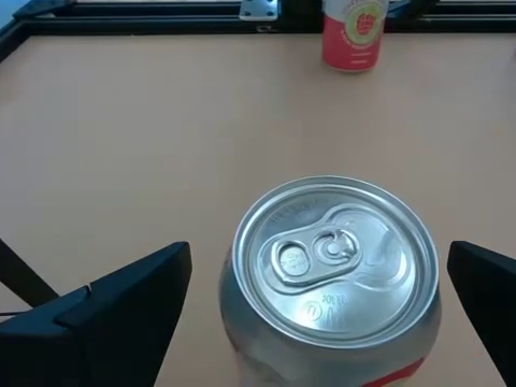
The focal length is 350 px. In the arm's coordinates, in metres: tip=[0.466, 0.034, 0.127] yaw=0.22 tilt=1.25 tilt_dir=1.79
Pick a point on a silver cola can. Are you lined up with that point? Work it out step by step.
Silver cola can: at (331, 297)
Where the gripper would land if lowered vertically: (320, 258)
Error right in the image ≈ 0.001 m
Error up in the image ≈ -0.021 m
Image right, in the arm's axes = (cos(yaw), sin(yaw)) = (cos(0.22), sin(0.22)) = (0.976, 0.218)
Image up, in the arm's axes = (-sin(yaw), cos(yaw)) = (-0.218, 0.976)
Move = error right × image right + error up × image up = 0.001 × (0.976, 0.218) + (-0.021) × (-0.218, 0.976) = (0.006, -0.020) m
Target = tip + move = (0.466, 0.034) + (0.006, -0.020) = (0.472, 0.014) m
Length of the move = √(0.006² + (-0.020)²) = 0.021 m
Lined up (within 0.02 m)? 0.021 ≥ 0.02, so no
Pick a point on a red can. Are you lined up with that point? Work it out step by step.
Red can: at (355, 16)
Where the gripper would land if lowered vertically: (320, 258)
Error right in the image ≈ 0.060 m
Error up in the image ≈ 0.333 m
Image right, in the arm's axes = (cos(yaw), sin(yaw)) = (cos(0.22), sin(0.22)) = (0.976, 0.218)
Image up, in the arm's axes = (-sin(yaw), cos(yaw)) = (-0.218, 0.976)
Move = error right × image right + error up × image up = 0.060 × (0.976, 0.218) + 0.333 × (-0.218, 0.976) = (-0.014, 0.338) m
Target = tip + move = (0.466, 0.034) + (-0.014, 0.338) = (0.452, 0.372) m
Length of the move = √((-0.014)² + 0.338²) = 0.338 m
Lined up (within 0.02 m)? 0.338 ≥ 0.02, so no
